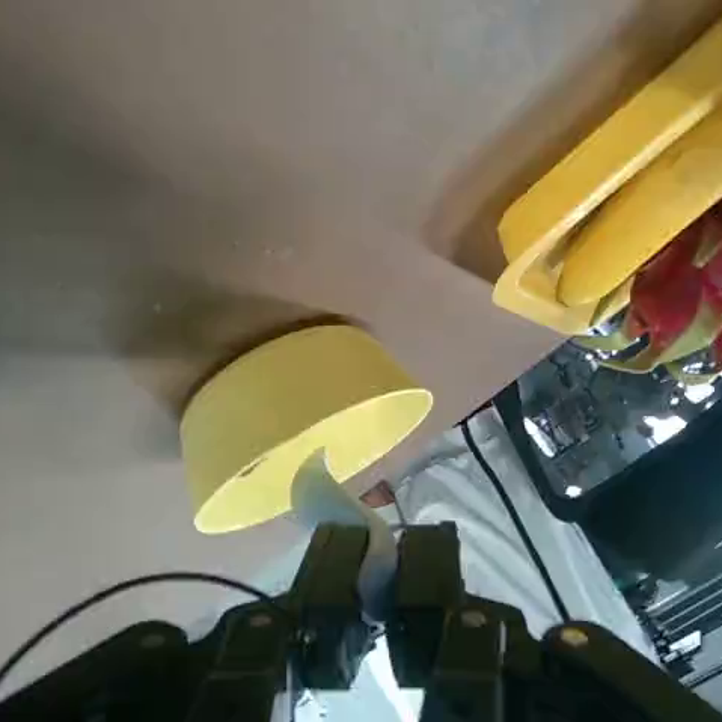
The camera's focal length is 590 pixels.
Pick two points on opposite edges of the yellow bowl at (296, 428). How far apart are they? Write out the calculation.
Physical size ≈ 9.7 cm
Edge pixels: (187, 476), (396, 362)
Apparent size = √((396 − 187)² + (476 − 362)²) = 238 px
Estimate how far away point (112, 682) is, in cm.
8.7
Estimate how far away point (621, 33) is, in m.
0.20
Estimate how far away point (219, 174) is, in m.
0.15
